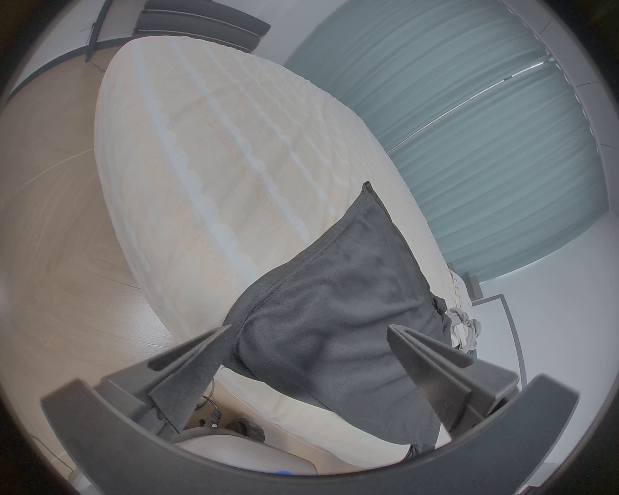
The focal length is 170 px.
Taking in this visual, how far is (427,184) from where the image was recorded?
128.8 centimetres

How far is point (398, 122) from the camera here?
1.169 meters

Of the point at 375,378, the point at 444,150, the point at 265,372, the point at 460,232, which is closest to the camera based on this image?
the point at 265,372

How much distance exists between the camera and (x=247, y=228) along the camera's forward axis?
0.134m

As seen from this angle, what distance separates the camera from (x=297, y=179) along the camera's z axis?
206 millimetres

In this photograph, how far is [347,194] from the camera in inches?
11.21

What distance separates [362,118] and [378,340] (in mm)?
1815

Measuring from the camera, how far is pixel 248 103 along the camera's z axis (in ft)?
0.646

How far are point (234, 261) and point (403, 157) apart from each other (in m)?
1.715

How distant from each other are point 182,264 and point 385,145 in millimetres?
1762

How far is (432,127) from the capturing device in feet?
3.393

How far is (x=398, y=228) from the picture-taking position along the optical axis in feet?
1.438

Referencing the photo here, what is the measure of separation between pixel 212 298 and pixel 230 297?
0.013 meters

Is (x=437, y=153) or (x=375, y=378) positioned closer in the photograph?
(x=375, y=378)

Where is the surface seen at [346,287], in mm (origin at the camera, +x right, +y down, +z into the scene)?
(42, 44, 181)

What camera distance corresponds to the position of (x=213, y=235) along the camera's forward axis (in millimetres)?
115

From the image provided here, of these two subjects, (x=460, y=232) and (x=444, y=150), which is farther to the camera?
(x=460, y=232)

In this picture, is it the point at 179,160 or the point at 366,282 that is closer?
the point at 179,160

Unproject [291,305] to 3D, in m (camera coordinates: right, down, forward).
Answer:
(-0.014, 0.047, 0.133)

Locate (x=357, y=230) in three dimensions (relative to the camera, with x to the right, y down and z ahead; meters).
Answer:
(0.073, -0.026, 0.248)

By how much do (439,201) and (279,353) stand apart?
1.790 meters

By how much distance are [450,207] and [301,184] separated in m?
1.726

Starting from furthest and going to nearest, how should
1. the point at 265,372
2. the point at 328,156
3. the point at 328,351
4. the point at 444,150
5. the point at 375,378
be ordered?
the point at 444,150 → the point at 328,156 → the point at 375,378 → the point at 328,351 → the point at 265,372
